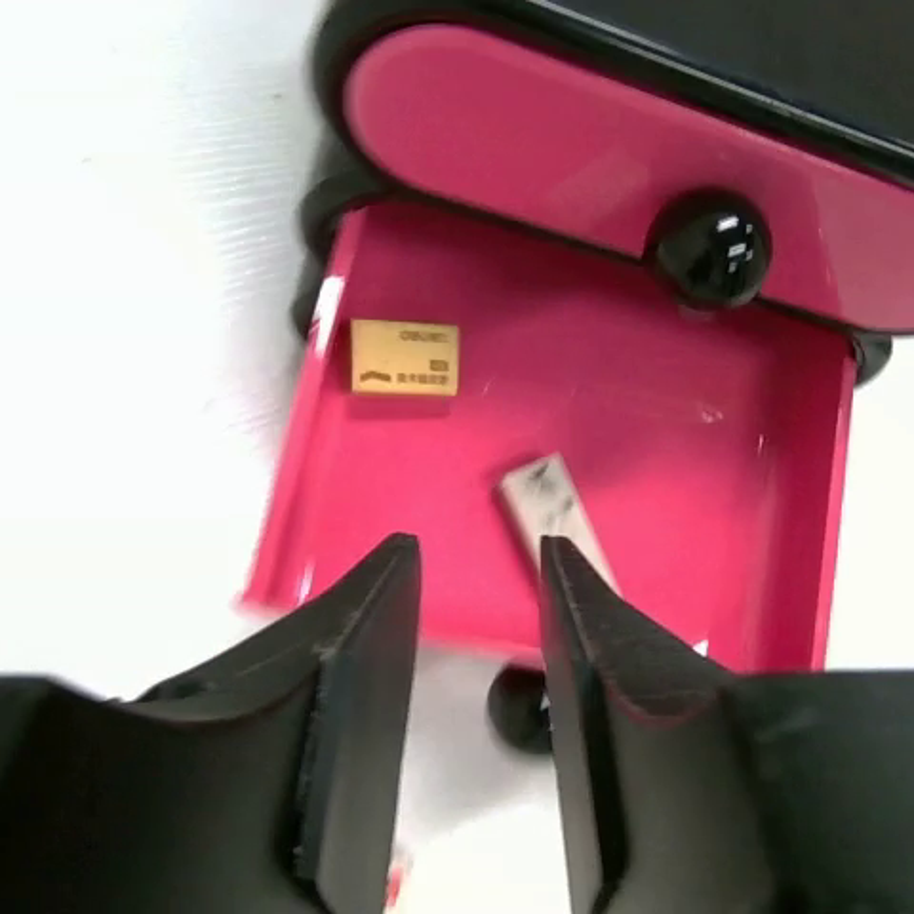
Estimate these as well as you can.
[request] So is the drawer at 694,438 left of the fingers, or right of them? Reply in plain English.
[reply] With the gripper as reference, the drawer at 694,438 sits to the right.
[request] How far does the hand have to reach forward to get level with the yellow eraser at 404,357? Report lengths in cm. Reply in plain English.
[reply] Measured along the approach axis, the fingertips are short of the yellow eraser at 404,357 by 8.4 cm.
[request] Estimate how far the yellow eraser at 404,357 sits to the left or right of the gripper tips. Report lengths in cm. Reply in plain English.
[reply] The side offset from the fingertips to the yellow eraser at 404,357 works out to 2.5 cm to the left.
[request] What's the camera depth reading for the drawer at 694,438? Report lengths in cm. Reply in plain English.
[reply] The drawer at 694,438 is at a depth of 25.8 cm.
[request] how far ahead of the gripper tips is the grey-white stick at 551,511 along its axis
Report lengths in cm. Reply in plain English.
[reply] In the gripper's forward direction, the gap from the tips to the grey-white stick at 551,511 measures 5.3 cm.
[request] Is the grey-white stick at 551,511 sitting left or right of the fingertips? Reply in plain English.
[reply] Compared with the jaws, the grey-white stick at 551,511 is off to the right.
